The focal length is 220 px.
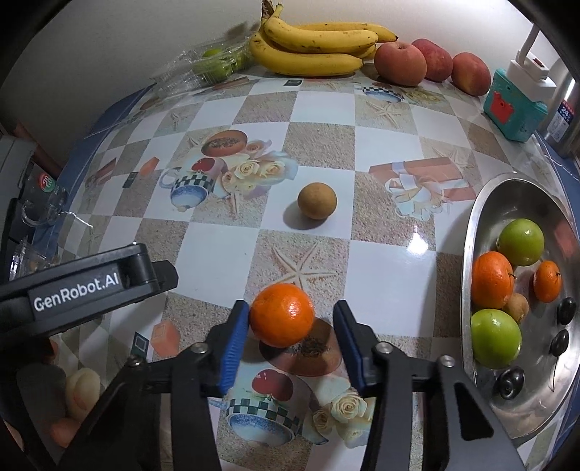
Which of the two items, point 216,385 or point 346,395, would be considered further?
point 346,395

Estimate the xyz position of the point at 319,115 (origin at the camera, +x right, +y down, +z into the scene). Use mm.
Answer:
(33, -141, 202)

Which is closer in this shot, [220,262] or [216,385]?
[216,385]

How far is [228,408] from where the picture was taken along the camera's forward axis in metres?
0.12

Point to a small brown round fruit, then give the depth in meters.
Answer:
(317, 200), 0.143 meters

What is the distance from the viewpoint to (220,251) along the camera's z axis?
166 millimetres

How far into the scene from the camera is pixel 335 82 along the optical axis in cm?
22.4

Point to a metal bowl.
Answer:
(482, 214)

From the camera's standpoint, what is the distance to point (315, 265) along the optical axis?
0.494ft

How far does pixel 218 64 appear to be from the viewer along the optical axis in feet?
0.80

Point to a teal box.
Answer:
(514, 105)

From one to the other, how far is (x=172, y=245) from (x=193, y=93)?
11.03 inches

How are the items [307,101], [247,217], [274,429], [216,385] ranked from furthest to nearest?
[307,101] > [247,217] > [274,429] > [216,385]

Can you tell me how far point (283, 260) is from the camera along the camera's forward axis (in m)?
0.15

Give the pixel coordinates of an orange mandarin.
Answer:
[282,314]

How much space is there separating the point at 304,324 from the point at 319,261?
5.0cm

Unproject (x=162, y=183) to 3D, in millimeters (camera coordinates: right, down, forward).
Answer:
(-137, -71, 205)

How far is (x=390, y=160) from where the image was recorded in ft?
0.56

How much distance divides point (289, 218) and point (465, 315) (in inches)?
5.41

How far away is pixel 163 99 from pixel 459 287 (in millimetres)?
507

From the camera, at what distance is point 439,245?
0.14m
